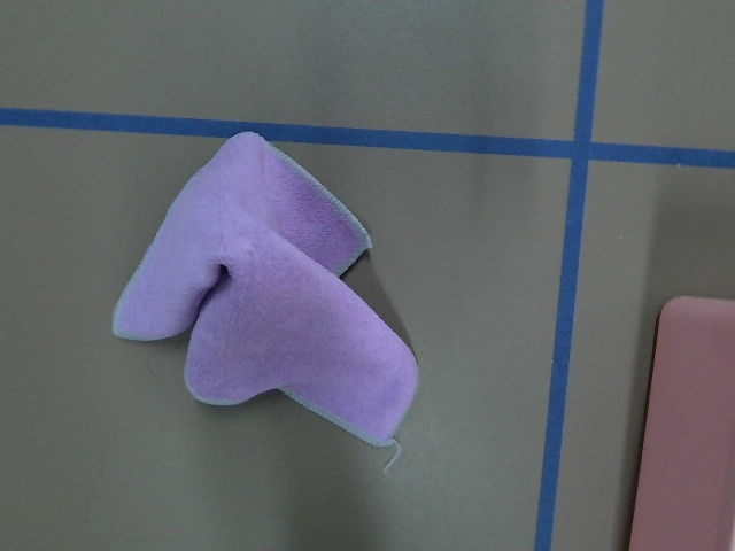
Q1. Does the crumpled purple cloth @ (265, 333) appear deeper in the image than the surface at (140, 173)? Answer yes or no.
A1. No.

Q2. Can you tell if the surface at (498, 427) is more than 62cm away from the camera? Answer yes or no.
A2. No.

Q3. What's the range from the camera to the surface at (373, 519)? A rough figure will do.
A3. 33cm.

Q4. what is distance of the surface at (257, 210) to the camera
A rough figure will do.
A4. 25cm.

